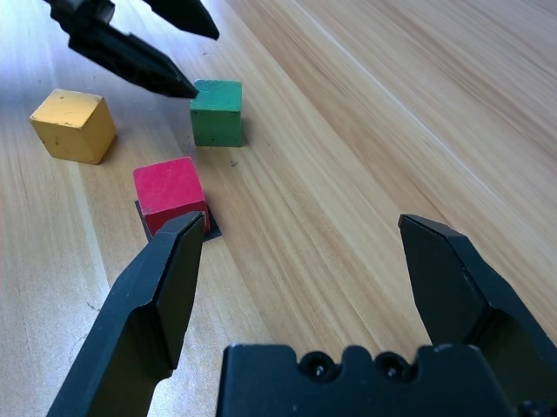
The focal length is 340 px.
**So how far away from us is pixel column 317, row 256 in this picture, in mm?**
244 mm, roughly.

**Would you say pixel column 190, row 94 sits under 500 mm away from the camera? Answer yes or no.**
yes

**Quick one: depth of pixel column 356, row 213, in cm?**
It's 26.8 cm away.

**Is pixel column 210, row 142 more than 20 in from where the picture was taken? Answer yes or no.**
no

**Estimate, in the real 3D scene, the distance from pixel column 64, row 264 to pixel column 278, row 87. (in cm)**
I'd say 24.9 cm.

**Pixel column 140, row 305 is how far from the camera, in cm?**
It's about 7.8 cm away.

